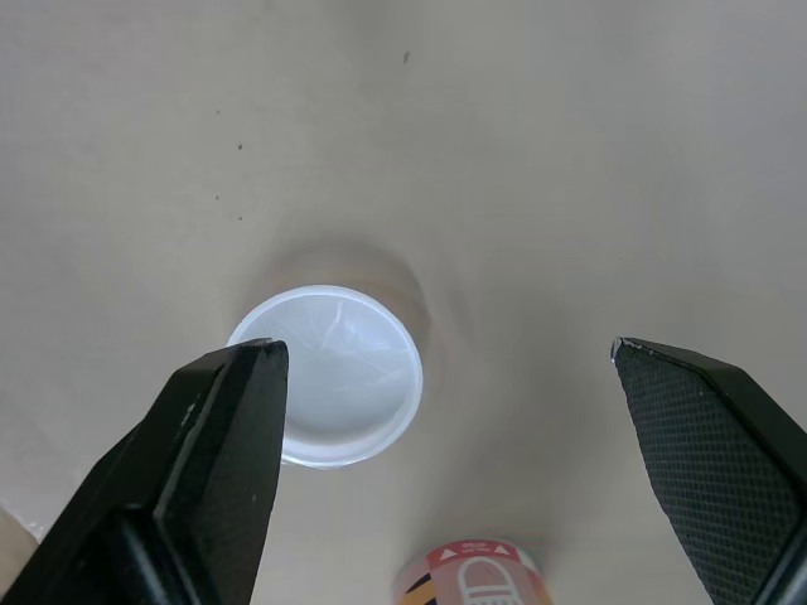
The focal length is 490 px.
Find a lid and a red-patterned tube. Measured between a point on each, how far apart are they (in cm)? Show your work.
Lid: pixel (333, 376), depth: about 14.3 cm
Red-patterned tube: pixel (473, 574), depth: about 16.4 cm
Gap across the image: about 8.2 cm
Depth gap = 16.4 - 14.3 = 2.1 cm
Total distance = sqrt(gap across the image^2 + depth gap^2) = sqrt(8.2^2 + 2.1^2) = 8.5 cm
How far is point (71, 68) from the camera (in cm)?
11.8
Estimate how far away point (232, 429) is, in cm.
6.8
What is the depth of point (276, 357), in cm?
9.5
